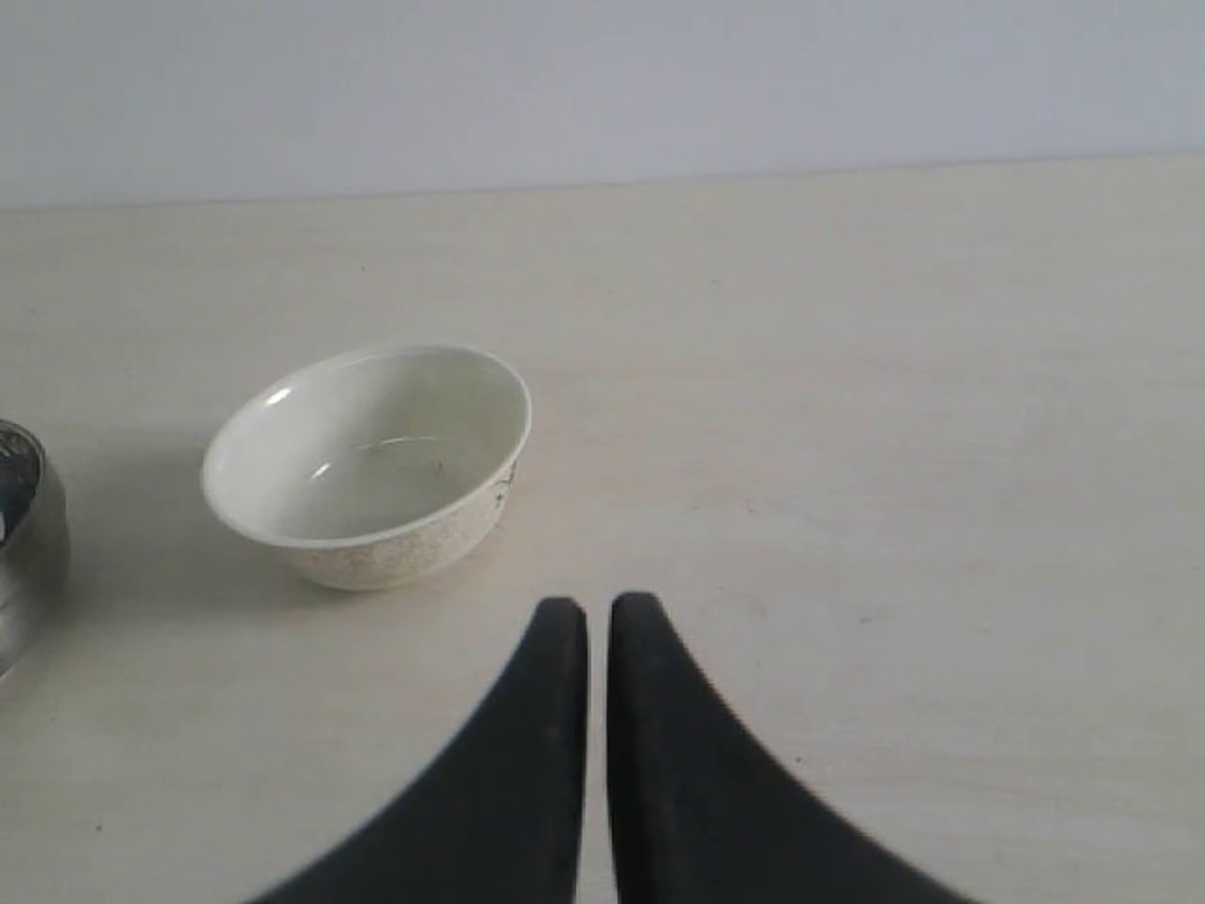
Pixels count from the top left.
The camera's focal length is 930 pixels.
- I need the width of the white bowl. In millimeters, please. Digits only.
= 117
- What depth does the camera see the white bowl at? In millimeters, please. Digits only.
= 414
